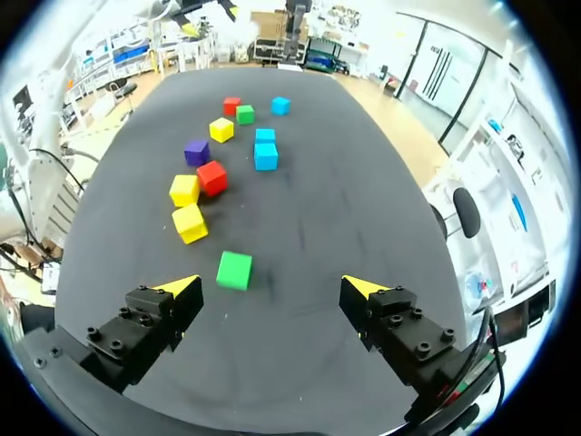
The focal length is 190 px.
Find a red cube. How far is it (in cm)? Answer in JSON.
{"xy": [211, 173], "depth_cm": 23.4}
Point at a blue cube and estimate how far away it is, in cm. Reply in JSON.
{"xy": [265, 152], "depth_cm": 26.7}
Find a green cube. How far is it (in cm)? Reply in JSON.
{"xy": [234, 265], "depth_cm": 17.5}
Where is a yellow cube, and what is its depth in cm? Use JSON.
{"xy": [188, 220], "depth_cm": 19.3}
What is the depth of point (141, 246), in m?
0.197
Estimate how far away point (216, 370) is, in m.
0.138
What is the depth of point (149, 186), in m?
0.246
